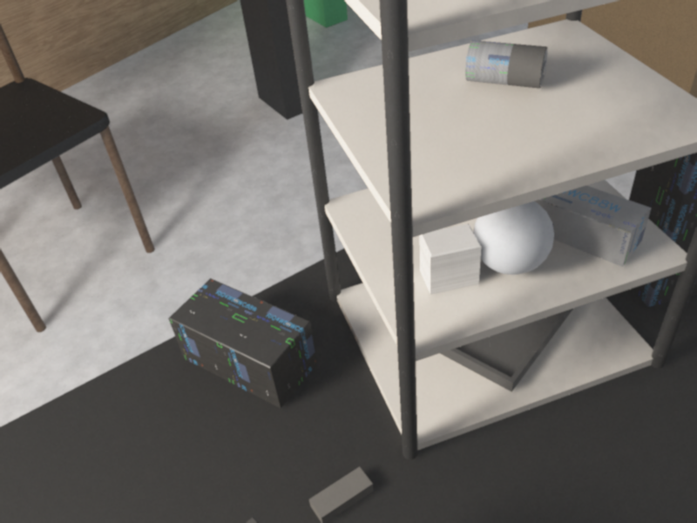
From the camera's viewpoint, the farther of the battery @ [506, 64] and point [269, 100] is point [269, 100].
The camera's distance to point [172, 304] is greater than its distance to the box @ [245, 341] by 121 centimeters.
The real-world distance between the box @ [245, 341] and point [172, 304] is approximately 127 centimeters.
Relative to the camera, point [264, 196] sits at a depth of 219 centimeters.
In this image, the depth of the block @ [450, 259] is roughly 55 centimeters.
